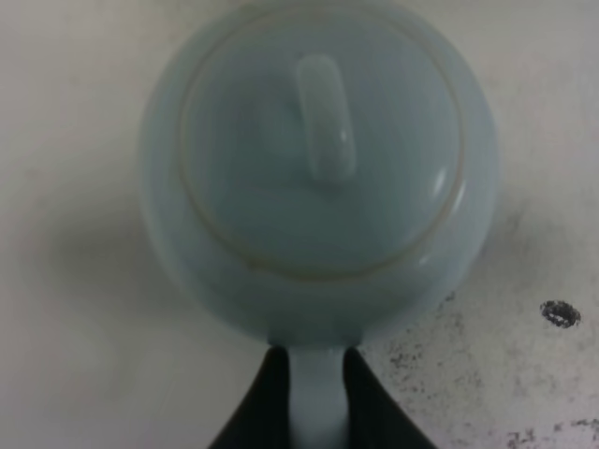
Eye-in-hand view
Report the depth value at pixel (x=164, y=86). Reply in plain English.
The depth is 0.17m.
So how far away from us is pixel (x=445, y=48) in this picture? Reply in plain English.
Around 0.18m.
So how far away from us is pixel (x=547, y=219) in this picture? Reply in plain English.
Somewhere near 0.18m.
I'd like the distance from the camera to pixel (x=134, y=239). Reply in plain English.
That's 0.18m.
